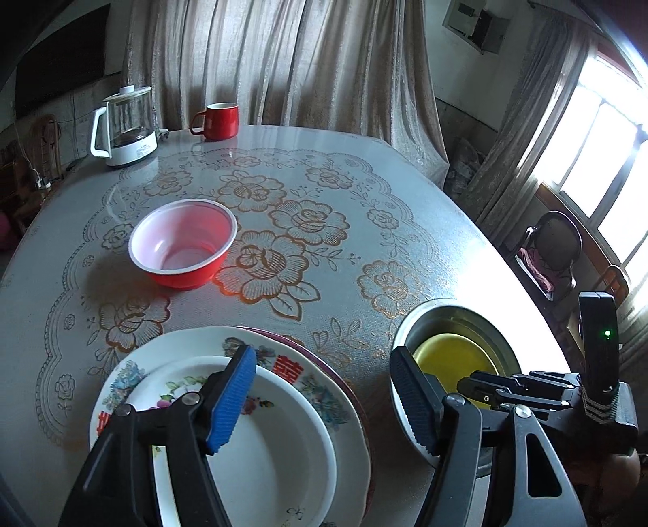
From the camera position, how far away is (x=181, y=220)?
0.25m

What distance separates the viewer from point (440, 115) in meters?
1.79

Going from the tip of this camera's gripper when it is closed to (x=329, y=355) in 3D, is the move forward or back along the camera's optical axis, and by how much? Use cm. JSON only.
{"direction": "forward", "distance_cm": 9.7}

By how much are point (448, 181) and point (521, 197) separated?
0.81m

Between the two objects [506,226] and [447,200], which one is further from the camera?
[506,226]

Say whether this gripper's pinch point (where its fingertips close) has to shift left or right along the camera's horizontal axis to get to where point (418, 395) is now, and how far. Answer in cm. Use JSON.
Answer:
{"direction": "right", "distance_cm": 3.5}

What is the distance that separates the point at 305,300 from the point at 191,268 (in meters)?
0.12

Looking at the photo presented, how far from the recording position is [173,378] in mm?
149

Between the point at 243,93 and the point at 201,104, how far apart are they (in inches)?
11.29

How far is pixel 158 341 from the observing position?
15.5 cm

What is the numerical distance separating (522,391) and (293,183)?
441 millimetres

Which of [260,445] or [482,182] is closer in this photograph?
[260,445]

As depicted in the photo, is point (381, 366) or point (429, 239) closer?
point (381, 366)

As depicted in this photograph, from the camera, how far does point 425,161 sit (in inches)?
64.55

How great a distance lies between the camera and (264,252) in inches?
11.57

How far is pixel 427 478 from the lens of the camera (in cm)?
16.1

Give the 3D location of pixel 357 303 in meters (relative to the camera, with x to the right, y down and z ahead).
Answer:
(0.039, 0.022, 0.275)

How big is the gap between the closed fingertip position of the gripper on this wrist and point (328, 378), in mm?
52

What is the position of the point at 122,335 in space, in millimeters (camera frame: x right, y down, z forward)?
(-197, 52, 184)

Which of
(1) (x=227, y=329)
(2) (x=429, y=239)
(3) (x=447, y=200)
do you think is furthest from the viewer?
(3) (x=447, y=200)

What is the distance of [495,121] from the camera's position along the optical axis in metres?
1.63

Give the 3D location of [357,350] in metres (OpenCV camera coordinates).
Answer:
(0.035, 0.067, 0.237)

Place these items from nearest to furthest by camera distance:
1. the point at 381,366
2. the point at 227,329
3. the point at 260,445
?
the point at 260,445, the point at 227,329, the point at 381,366

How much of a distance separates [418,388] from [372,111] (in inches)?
70.07

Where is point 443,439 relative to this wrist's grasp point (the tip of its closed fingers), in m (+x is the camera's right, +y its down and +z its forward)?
(0.037, 0.013, -0.073)

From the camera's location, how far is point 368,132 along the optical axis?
4.825 feet

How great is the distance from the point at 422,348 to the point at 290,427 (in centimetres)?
12.7
